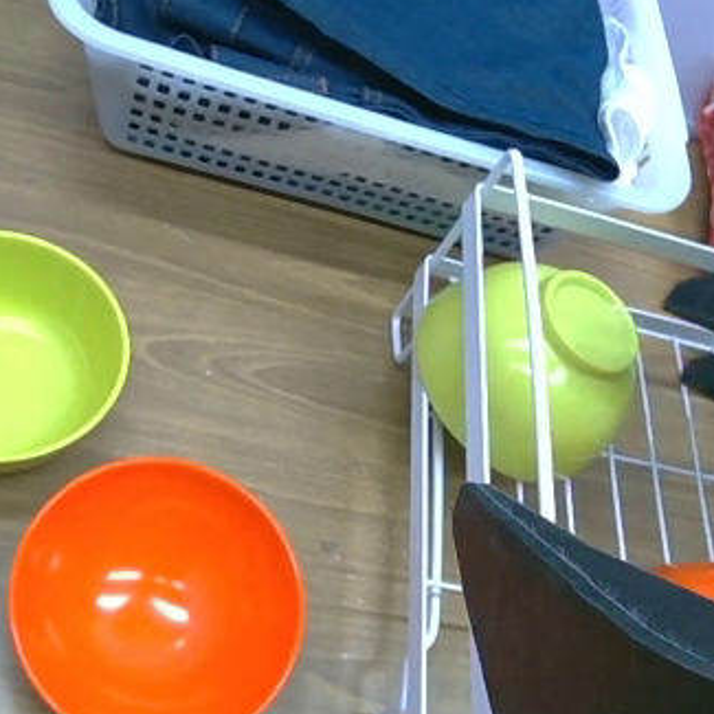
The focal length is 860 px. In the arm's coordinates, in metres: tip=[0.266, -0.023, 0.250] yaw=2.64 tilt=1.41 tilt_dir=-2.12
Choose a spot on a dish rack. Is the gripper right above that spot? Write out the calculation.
Dish rack: pixel (693, 486)
Where the gripper would land: (86, 708)
Error right in the picture ≈ 0.341 m
Error up in the picture ≈ 0.146 m
Picture right, in the arm's axes = (cos(yaw), sin(yaw)) = (cos(2.64), sin(2.64)) = (-0.877, 0.481)
Picture up, in the arm's axes = (-sin(yaw), cos(yaw)) = (-0.481, -0.877)
Move = error right × picture right + error up × picture up = 0.341 × (-0.877, 0.481) + 0.146 × (-0.481, -0.877) = (-0.369, 0.036) m
Goal = tip + move = (0.266, -0.023) + (-0.369, 0.036) = (-0.103, 0.013) m
Distance to move = √((-0.369)² + 0.036²) = 0.371 m
Lined up (within 0.02 m)? 0.371 ≥ 0.02, so no
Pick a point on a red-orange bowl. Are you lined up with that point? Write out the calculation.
Red-orange bowl: pixel (157, 589)
Where the gripper would land: (86, 708)
Error right in the picture ≈ 0.026 m
Error up in the picture ≈ 0.052 m
Picture right, in the arm's axes = (cos(yaw), sin(yaw)) = (cos(2.64), sin(2.64)) = (-0.877, 0.481)
Picture up, in the arm's axes = (-sin(yaw), cos(yaw)) = (-0.481, -0.877)
Move = error right × picture right + error up × picture up = 0.026 × (-0.877, 0.481) + 0.052 × (-0.481, -0.877) = (-0.048, -0.033) m
Goal = tip + move = (0.266, -0.023) + (-0.048, -0.033) = (0.218, -0.056) m
Distance to move = √((-0.048)² + (-0.033)²) = 0.058 m
Lined up (within 0.02 m)? 0.058 ≥ 0.02, so no
